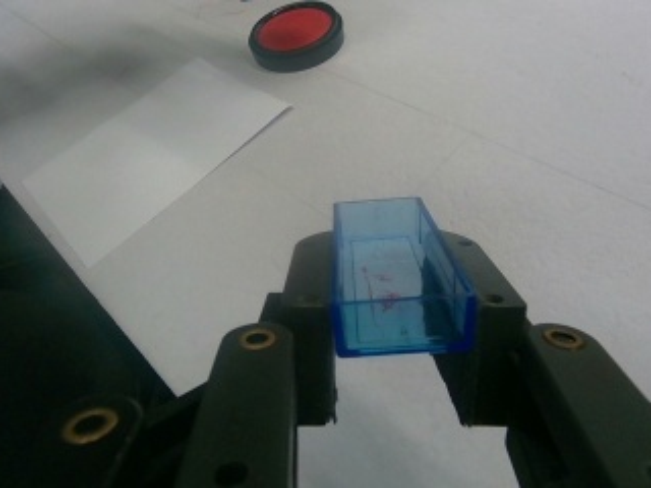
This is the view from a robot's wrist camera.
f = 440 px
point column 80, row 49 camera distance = 0.385 meters
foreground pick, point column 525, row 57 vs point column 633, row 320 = point column 633, row 320
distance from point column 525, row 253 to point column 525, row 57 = 0.146 meters
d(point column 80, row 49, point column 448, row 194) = 0.348 meters
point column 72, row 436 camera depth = 0.056 meters
